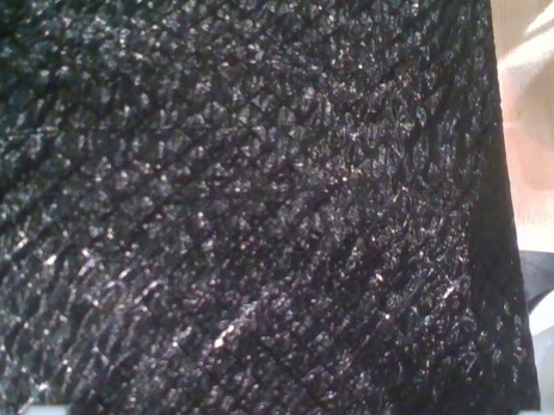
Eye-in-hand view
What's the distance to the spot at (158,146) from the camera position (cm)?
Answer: The depth is 23.3 cm.
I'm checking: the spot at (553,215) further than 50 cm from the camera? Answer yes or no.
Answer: No
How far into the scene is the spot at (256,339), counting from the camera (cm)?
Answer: Approximately 21.5 cm.
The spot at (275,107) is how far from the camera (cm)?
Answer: Close to 25.1 cm.
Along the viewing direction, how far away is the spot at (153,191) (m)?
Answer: Estimated at 0.225 m.
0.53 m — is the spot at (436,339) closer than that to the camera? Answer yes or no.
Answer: Yes
